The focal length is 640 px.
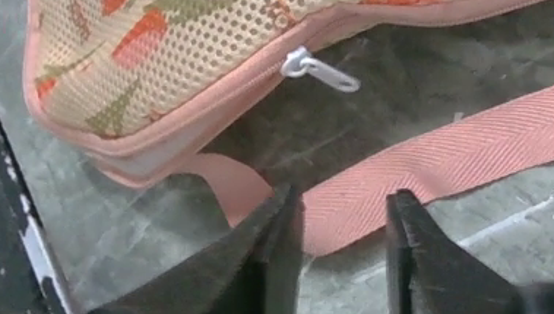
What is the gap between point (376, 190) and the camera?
19.7 cm

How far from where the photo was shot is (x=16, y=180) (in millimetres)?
323

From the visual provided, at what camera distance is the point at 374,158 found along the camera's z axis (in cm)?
20.0

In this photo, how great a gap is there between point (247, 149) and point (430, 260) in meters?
0.152

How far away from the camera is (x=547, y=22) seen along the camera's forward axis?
0.182m

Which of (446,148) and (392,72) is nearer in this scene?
(446,148)

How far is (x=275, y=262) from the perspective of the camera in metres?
0.111

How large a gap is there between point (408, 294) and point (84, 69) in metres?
0.178

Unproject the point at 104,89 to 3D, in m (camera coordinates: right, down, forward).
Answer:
(-0.056, -0.023, 0.220)

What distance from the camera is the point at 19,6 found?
1.206 ft

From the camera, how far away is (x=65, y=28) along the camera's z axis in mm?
254

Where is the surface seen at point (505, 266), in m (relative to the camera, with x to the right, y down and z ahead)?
(0.064, 0.031, 0.173)

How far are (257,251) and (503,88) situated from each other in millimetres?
115

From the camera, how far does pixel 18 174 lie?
12.76 inches

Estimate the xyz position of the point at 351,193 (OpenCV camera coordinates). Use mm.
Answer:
(24, 11, 201)

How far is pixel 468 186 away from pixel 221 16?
0.290 ft

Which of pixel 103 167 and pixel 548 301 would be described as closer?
pixel 548 301

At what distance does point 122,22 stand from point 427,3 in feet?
0.378

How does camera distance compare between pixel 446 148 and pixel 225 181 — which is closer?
pixel 446 148

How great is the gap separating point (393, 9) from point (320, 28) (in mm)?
23

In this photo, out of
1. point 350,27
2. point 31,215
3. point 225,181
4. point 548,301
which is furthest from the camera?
point 31,215

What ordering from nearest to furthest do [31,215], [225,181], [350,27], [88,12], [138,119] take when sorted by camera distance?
1. [350,27]
2. [138,119]
3. [225,181]
4. [88,12]
5. [31,215]

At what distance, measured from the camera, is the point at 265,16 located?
0.179 meters
